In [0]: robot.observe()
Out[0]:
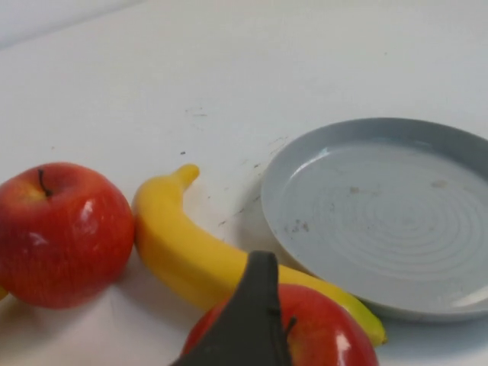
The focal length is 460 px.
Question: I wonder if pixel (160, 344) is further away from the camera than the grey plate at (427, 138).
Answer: nope

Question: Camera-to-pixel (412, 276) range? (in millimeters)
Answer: 268 millimetres

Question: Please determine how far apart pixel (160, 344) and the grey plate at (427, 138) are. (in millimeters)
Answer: 244 millimetres

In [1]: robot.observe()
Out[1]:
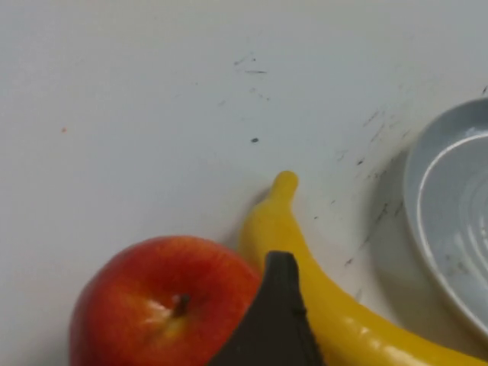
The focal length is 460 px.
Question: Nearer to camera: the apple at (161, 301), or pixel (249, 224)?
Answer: the apple at (161, 301)

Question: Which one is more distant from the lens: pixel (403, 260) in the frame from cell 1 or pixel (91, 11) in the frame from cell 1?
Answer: pixel (91, 11) in the frame from cell 1

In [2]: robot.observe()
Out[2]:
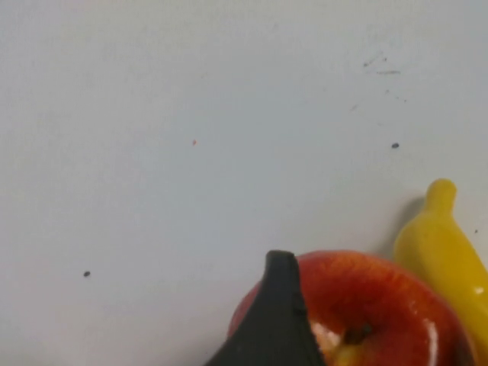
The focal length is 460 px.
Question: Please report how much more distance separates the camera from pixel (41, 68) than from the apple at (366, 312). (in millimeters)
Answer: 187 millimetres

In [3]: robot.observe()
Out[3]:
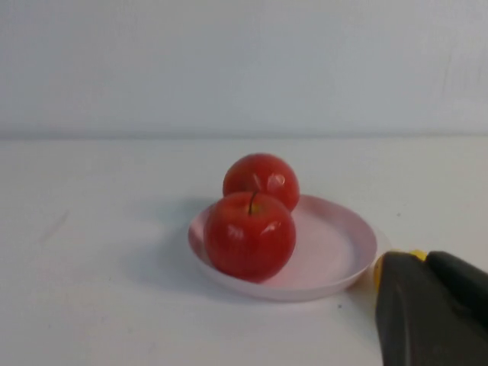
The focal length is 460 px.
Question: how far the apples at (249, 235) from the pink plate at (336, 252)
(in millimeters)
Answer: 120 millimetres

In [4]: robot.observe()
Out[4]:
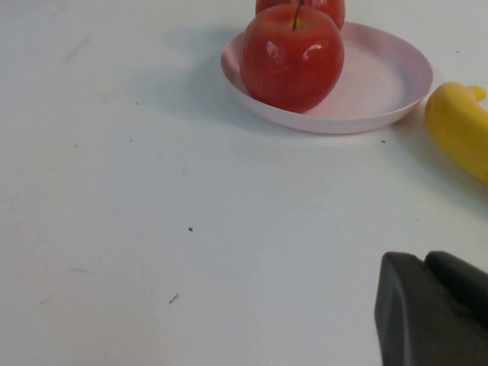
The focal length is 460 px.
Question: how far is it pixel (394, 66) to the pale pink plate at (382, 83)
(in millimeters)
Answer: 32 millimetres

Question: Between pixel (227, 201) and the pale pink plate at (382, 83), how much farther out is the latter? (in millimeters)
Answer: 109 millimetres

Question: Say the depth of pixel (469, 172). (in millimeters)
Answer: 318 millimetres

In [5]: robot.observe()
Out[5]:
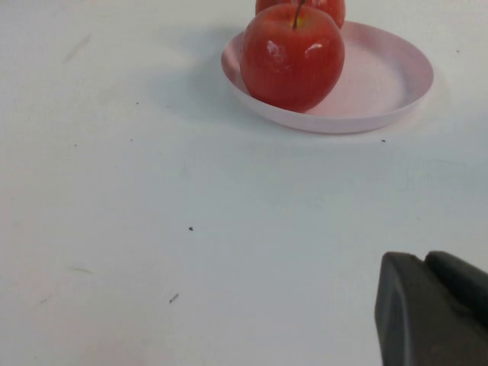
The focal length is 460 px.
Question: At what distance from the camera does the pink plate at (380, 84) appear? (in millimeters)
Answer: 412 millimetres

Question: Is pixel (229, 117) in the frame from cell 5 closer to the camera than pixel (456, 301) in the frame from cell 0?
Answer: nope

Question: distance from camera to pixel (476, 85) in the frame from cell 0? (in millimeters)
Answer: 429 millimetres

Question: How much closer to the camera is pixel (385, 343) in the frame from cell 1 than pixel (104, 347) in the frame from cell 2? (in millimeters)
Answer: 28 millimetres

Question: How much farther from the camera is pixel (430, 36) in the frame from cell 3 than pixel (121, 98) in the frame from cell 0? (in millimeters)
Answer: 220 millimetres

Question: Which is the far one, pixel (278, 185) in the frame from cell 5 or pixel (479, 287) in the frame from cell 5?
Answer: pixel (278, 185) in the frame from cell 5

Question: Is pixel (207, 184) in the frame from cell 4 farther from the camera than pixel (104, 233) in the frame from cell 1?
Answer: yep

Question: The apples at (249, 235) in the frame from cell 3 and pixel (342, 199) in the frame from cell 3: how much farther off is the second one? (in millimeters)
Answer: 189 millimetres

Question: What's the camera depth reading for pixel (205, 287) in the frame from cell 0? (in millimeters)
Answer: 239 millimetres

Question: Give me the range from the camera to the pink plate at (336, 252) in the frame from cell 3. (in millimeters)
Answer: 449 millimetres

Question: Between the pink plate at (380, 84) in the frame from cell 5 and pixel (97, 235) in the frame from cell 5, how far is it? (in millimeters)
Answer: 277 millimetres

